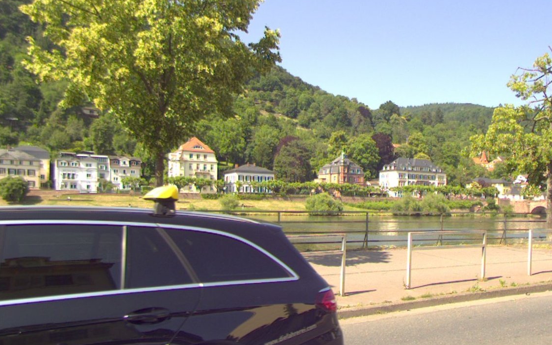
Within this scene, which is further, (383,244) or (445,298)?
(383,244)

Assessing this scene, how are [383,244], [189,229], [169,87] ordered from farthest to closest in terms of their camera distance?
[383,244] > [169,87] > [189,229]

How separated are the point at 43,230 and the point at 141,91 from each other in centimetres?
815

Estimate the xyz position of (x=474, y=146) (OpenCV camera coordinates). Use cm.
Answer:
(709, -90, 1670)

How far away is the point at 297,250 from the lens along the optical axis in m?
3.22

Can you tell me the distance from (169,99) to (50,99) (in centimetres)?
246

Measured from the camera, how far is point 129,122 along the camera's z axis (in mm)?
10022

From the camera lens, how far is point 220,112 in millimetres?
11602

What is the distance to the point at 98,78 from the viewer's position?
10.2m

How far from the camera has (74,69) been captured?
338 inches

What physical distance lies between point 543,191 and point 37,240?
1595 centimetres

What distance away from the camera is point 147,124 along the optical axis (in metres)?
12.3

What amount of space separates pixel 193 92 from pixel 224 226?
8969 mm

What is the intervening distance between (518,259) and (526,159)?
577cm

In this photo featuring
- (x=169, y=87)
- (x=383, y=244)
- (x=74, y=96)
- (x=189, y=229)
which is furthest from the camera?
(x=383, y=244)

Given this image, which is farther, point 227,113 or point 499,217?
point 499,217

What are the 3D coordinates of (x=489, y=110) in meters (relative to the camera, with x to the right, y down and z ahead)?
(7.76, -2.16, 17.02)

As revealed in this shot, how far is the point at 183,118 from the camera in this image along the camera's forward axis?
9.59 meters

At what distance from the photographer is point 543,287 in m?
8.62

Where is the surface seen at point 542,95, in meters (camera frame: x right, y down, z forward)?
(8.63, -2.40, 15.08)

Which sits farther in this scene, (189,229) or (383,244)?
(383,244)

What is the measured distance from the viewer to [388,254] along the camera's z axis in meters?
11.6

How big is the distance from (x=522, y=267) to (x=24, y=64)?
34.4 ft
